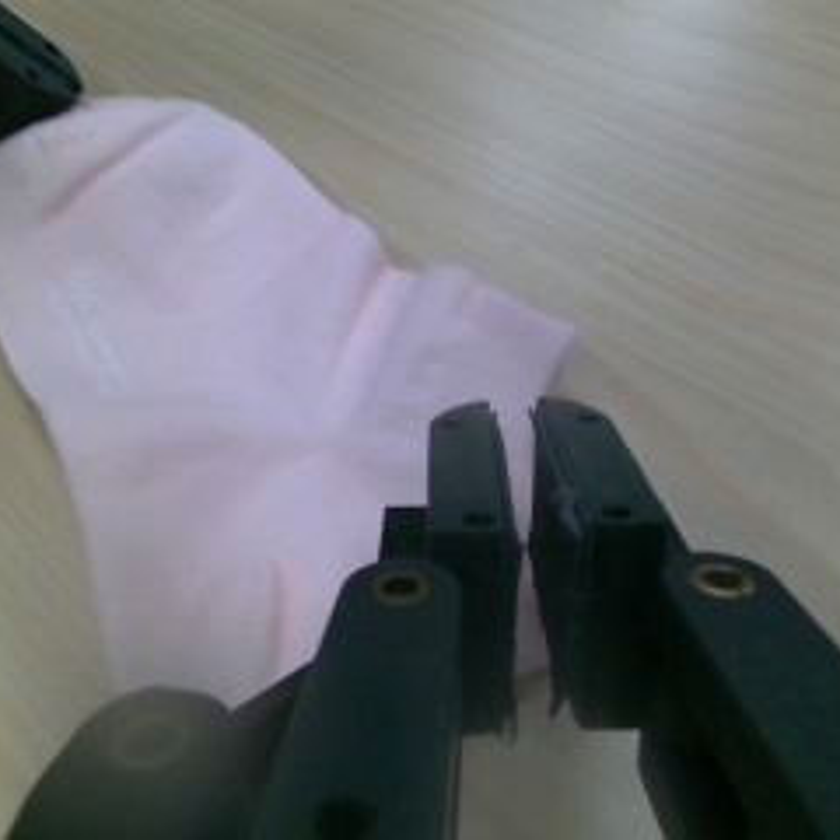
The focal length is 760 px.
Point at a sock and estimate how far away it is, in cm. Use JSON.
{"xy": [211, 404], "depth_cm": 15.1}
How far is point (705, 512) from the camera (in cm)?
13.7
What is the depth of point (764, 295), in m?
0.171
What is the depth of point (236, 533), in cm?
12.4
